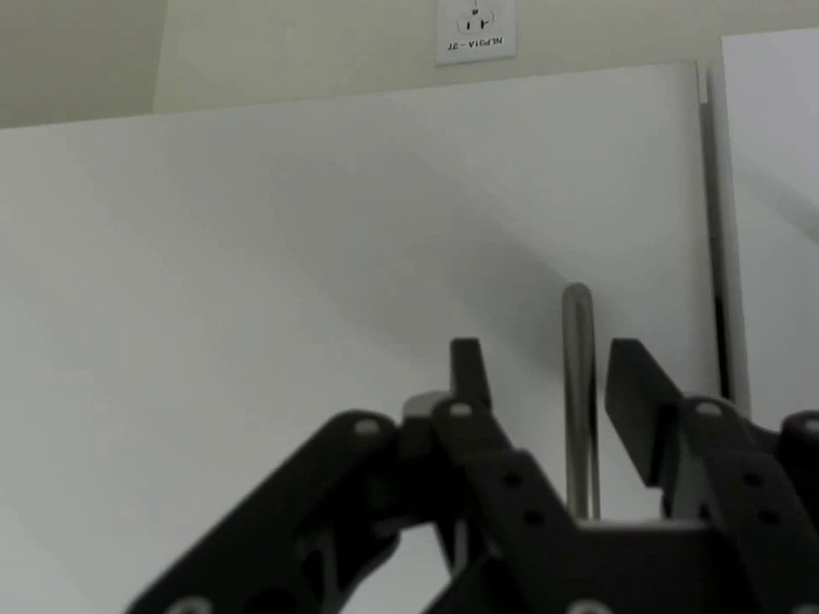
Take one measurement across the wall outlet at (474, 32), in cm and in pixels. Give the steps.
Physical span: about 7.3 cm
Edge pixels: (437, 32), (515, 32)
Apparent span = 515 - 437 = 78 px
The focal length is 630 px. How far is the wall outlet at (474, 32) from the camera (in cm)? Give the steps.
Depth = focal length * physical span / apparent span = 630 * 7.3 / 78 = 59.0 cm
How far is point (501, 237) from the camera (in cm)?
19.2
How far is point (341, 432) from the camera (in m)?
0.116
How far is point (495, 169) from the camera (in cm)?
19.6
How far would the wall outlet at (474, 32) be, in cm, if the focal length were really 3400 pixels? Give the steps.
Depth = focal length * physical span / apparent span = 3400 * 7.3 / 78 = 318.2 cm
